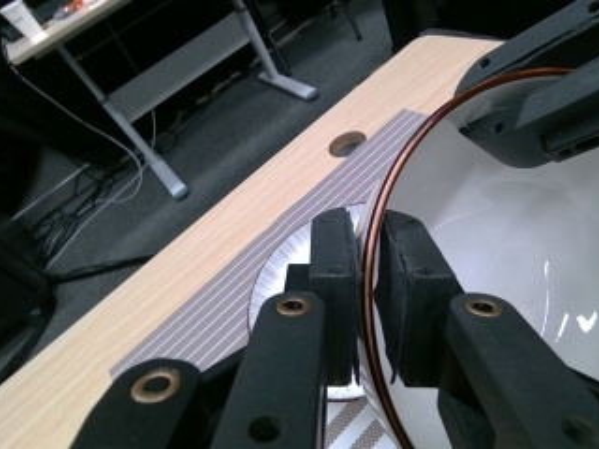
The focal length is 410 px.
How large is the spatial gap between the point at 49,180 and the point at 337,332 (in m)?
2.37

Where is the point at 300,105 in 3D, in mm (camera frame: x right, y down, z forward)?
(8, -568, 1945)

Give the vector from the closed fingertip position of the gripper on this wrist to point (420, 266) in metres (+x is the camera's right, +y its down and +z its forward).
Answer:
(0.002, 0.000, -0.045)

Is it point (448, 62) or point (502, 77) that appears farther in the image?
point (448, 62)

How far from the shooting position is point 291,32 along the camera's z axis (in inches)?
97.67

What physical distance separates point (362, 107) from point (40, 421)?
0.51 meters

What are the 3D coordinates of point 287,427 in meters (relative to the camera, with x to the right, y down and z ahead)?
(-0.001, 0.023, 0.046)

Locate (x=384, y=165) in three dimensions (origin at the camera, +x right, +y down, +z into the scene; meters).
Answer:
(0.097, -0.067, 0.453)

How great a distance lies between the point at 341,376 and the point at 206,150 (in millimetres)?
2018

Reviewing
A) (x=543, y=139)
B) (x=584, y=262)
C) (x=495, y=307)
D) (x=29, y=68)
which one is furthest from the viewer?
(x=29, y=68)

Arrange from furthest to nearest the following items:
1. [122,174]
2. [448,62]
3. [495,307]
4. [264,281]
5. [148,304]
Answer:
[122,174]
[448,62]
[148,304]
[264,281]
[495,307]

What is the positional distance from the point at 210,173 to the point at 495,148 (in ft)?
5.93

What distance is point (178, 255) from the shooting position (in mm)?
496

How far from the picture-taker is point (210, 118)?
2.21 m

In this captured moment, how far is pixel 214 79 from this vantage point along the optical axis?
232.6 cm

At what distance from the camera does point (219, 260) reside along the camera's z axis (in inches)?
18.07

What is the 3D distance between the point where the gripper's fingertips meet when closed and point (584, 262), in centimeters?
8.3

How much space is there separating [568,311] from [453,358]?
0.324 ft

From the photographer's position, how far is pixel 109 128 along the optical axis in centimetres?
194.2

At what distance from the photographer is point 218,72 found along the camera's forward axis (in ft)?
7.62

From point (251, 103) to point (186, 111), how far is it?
1.332ft

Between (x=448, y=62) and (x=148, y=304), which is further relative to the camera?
(x=448, y=62)

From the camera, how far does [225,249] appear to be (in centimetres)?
46.8

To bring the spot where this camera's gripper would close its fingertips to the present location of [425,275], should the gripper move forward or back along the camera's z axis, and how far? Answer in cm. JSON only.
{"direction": "back", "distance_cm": 4.8}

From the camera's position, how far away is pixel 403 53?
0.60 meters

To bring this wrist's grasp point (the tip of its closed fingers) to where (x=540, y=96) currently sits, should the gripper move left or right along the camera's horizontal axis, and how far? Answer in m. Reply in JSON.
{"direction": "right", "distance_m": 0.041}
